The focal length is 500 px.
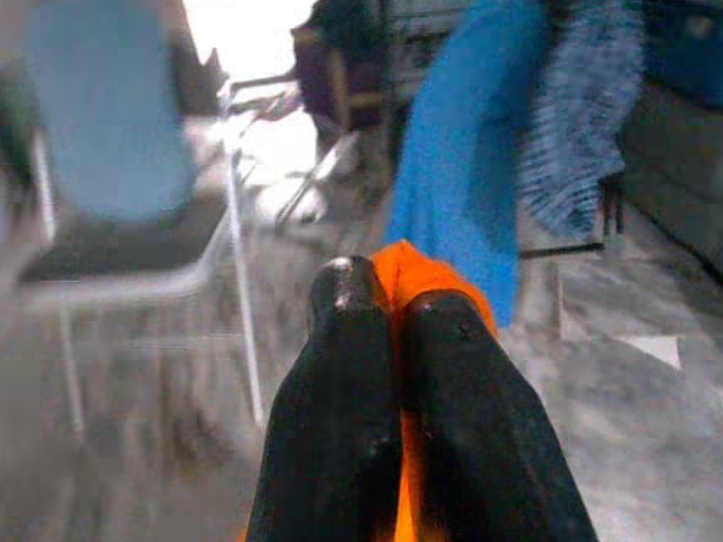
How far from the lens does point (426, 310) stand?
0.251 ft

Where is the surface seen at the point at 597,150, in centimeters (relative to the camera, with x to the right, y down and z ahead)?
(38.2, -19.5, 79.2)

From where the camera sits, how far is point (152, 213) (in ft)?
3.165

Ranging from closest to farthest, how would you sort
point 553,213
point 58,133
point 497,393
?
point 497,393 → point 553,213 → point 58,133

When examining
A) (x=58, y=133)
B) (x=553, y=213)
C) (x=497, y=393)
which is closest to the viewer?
(x=497, y=393)

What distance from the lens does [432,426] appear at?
6.2 cm

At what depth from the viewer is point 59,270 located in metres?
0.870

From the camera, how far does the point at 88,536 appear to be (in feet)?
2.888

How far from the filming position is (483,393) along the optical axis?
62mm

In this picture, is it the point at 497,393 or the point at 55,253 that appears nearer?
the point at 497,393

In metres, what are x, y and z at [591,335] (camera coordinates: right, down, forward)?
(0.532, 0.148, 1.142)

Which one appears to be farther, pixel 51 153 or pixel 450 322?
pixel 51 153

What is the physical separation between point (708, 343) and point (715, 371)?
0.260ft

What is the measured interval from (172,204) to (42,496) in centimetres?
61.5

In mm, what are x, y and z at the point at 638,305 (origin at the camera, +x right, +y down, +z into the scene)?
(673, 85, 1201)

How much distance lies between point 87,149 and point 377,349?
1030mm

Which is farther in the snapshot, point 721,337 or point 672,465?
point 721,337

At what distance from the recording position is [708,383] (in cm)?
102.2

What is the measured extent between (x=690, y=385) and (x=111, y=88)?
1286mm

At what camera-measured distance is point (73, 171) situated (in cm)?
93.0

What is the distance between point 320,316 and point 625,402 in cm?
110.6

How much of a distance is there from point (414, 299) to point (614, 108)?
812 millimetres

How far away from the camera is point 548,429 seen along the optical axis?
0.200 ft
